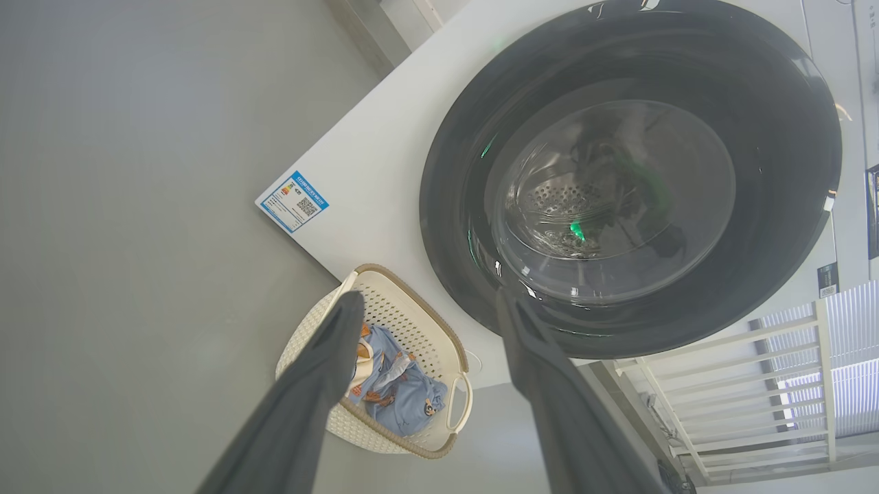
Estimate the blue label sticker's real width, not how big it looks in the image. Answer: 6.4 cm.
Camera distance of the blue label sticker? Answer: 50.7 cm.
